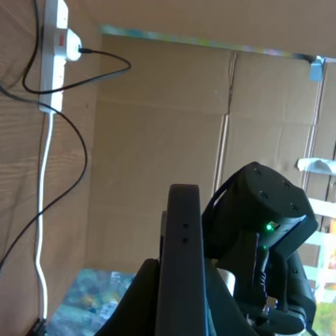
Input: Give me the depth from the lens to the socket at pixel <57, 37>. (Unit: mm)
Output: About 542 millimetres.
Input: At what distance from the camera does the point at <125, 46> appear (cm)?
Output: About 101.0 centimetres.
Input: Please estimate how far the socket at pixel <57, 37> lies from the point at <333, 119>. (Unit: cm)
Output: About 92.6 centimetres.
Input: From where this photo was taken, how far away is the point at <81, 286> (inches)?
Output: About 43.3 inches.
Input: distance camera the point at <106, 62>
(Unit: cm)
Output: About 99.6 centimetres.
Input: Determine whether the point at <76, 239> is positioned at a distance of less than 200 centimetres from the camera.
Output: Yes.
